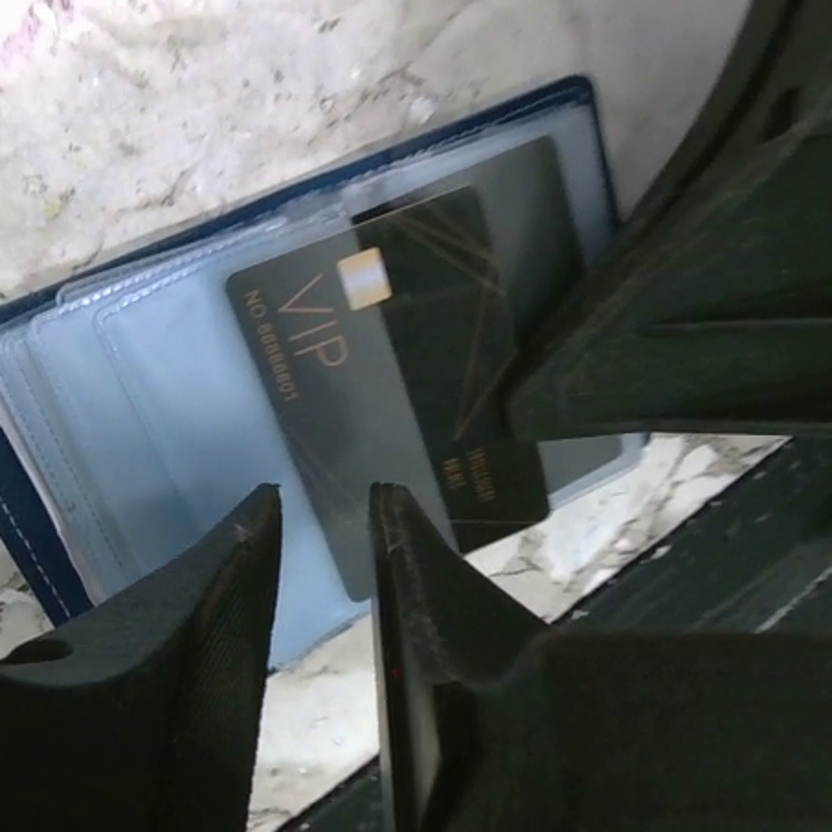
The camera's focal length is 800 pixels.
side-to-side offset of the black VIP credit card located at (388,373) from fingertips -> 0.5 in to the right, roughly.
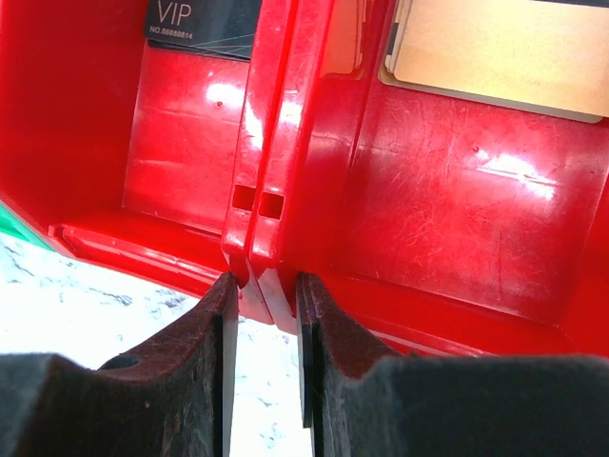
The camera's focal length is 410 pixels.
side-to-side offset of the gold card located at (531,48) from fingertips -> 3.9 in to the right, roughly.
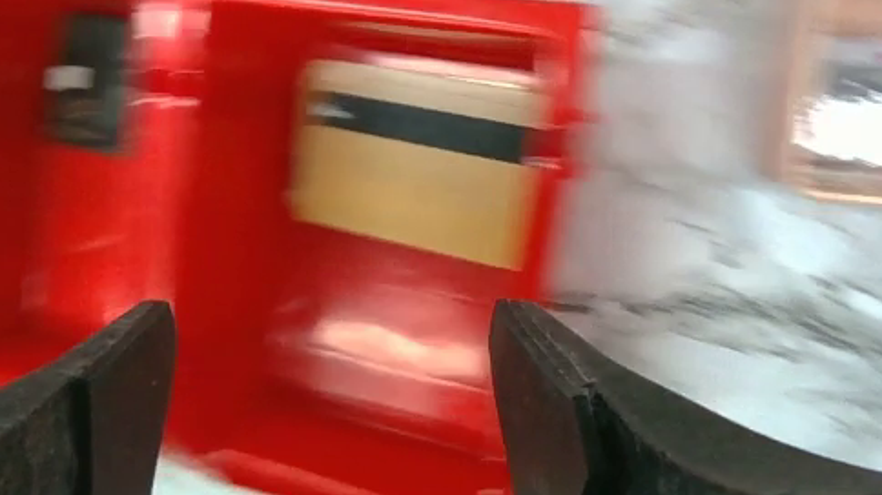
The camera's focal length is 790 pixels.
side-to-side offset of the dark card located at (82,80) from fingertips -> 4.5 in to the left, roughly.
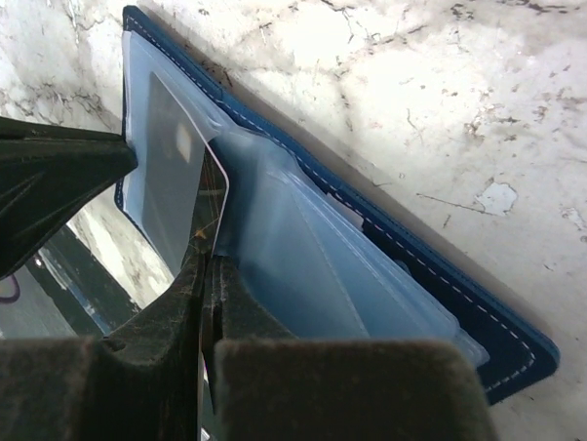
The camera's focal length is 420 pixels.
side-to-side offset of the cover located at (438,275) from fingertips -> 2.2 in to the right, roughly.
